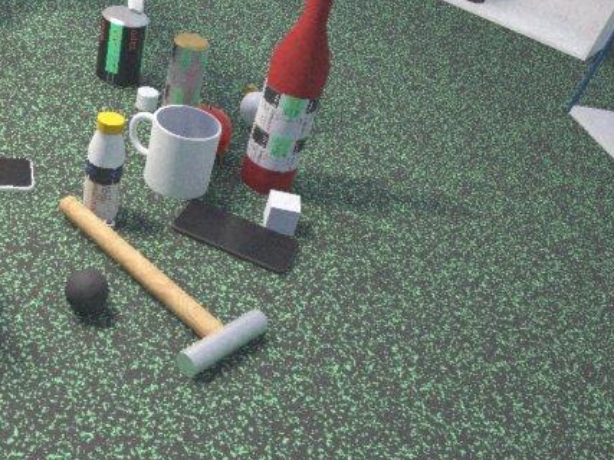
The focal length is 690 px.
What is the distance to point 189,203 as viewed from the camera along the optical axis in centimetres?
88.3

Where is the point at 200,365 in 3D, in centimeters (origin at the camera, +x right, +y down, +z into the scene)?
(-10.4, 13.2, 65.5)

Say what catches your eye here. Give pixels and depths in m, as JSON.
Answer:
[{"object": "bottle", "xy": [292, 92], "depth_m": 0.881}, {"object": "can", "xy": [186, 69], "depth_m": 0.985}]

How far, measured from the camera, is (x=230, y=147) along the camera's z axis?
104.5 centimetres

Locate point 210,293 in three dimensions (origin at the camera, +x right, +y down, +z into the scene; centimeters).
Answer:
(-11.0, 7.3, 76.9)

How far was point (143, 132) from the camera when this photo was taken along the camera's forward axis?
1.01 m

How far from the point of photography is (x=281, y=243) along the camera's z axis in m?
0.87

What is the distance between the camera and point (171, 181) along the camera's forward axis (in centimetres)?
88.1

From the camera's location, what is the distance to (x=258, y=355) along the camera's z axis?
715 millimetres

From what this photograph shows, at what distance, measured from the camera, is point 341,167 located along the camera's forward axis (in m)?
1.09

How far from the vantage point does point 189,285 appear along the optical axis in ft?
2.52

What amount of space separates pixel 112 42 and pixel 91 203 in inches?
14.34
